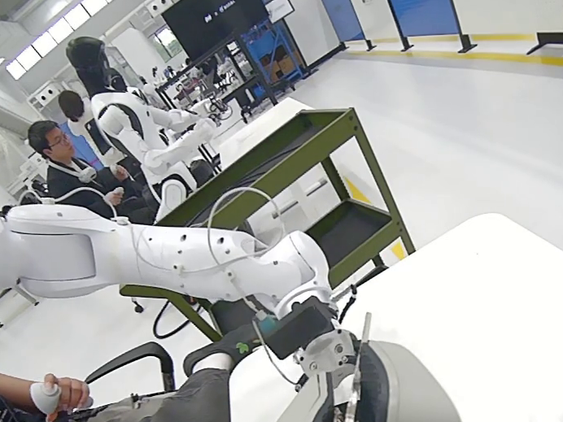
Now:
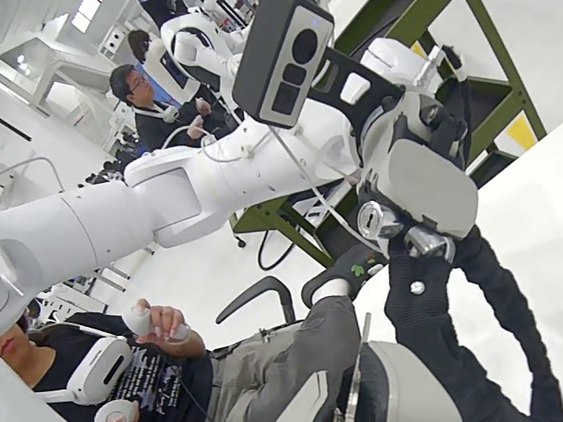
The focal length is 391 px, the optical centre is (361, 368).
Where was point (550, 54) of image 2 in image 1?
[438, 195]
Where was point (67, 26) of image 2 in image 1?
[0, 69]
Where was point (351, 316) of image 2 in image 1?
[225, 388]
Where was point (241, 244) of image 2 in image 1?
[138, 309]
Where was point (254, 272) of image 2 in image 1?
[144, 338]
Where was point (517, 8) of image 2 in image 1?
[418, 156]
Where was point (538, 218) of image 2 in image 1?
[392, 321]
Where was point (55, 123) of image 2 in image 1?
out of view
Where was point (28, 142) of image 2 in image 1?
out of view
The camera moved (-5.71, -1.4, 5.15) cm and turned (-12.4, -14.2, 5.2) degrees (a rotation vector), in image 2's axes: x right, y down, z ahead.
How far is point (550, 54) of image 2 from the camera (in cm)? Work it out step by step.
In image 1: (438, 195)
Lens distortion: too large to triangulate
Estimated depth ≈ 155.7 cm
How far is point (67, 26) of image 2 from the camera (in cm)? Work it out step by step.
In image 1: (0, 69)
Lens distortion: too large to triangulate
Estimated depth ≈ 445.9 cm
